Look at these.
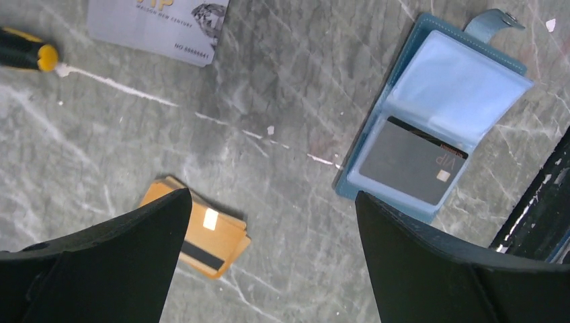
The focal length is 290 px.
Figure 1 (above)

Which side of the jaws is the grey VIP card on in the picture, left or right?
Right
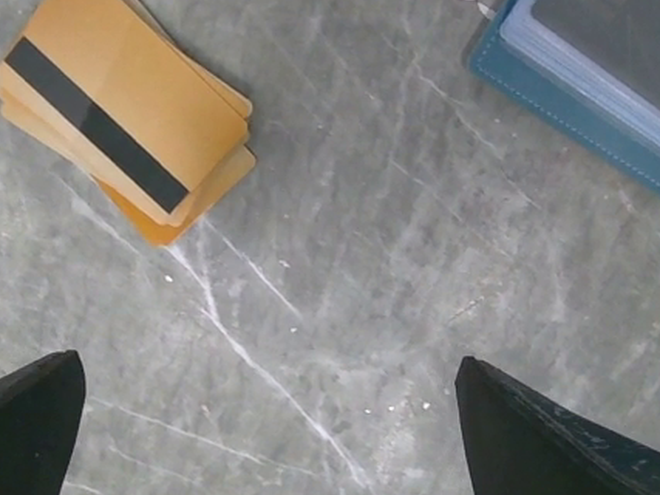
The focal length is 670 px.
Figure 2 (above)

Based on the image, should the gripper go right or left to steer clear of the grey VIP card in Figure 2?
Left
